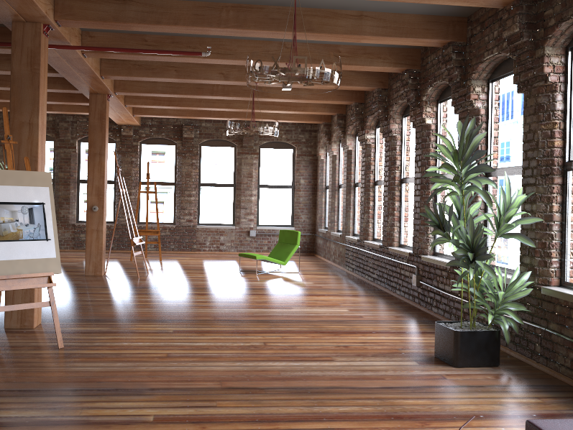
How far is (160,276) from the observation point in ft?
35.8

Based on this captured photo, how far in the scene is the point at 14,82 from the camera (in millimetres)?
6294

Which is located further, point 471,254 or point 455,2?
point 455,2

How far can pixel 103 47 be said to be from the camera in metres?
7.20

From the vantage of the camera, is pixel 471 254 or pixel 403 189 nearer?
pixel 471 254

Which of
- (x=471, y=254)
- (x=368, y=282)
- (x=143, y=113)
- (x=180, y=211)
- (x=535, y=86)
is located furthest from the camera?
(x=180, y=211)

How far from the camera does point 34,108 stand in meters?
6.33

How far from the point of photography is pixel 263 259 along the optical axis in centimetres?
1173

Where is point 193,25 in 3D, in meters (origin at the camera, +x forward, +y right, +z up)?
(6.51, -0.96, 1.96)

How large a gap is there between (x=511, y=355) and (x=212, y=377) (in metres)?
2.79

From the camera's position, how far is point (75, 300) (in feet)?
26.9

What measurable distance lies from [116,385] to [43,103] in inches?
130

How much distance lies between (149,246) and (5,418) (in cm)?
1189

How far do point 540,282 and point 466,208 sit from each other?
0.88m

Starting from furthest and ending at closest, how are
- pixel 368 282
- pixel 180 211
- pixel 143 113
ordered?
pixel 180 211
pixel 143 113
pixel 368 282

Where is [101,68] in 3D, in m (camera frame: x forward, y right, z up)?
(9.23, -2.72, 2.14)

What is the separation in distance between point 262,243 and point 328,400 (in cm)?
1164

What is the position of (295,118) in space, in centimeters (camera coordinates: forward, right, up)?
(1406, 19, 214)

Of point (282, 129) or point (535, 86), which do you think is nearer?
point (535, 86)

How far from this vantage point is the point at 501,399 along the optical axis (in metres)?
4.52

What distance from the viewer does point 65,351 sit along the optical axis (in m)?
5.49

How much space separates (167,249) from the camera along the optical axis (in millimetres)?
15645

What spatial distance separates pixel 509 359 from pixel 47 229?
429 centimetres
